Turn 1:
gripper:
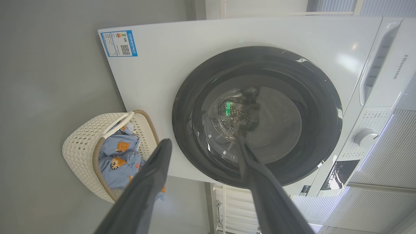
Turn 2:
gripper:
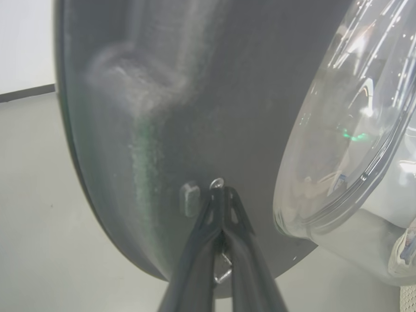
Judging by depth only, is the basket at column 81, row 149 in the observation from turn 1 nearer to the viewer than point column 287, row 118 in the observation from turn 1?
yes

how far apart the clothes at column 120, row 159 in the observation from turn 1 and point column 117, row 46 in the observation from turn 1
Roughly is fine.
about 335 millimeters

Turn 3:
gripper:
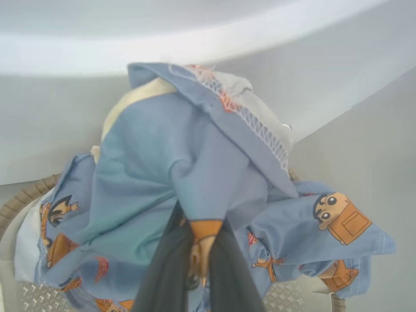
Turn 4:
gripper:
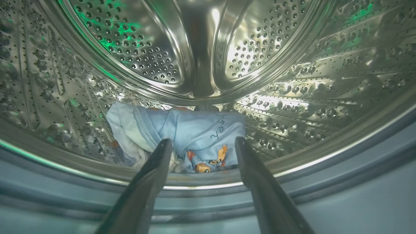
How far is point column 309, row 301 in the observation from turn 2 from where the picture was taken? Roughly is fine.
about 484 millimeters

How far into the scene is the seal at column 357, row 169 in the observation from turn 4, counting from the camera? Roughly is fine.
about 121 millimeters

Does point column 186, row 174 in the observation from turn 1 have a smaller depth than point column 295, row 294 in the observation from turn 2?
no

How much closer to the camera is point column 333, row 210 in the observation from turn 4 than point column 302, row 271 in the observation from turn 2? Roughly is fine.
406 millimeters

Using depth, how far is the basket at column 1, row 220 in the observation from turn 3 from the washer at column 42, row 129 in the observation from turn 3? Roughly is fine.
about 74 millimeters

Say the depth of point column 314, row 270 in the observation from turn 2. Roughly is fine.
about 525 millimeters

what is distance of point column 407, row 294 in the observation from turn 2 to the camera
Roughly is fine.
about 413 millimeters

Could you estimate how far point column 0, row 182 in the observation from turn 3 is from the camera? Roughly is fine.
about 229 millimeters

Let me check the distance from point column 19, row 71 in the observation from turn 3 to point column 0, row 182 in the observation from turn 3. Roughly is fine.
about 168 millimeters

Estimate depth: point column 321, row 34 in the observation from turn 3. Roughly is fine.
about 147 millimeters

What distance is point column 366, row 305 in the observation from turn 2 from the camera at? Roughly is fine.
about 460 millimeters

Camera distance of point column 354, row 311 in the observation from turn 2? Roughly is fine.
about 457 millimeters

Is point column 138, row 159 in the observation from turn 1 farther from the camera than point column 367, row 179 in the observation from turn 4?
yes

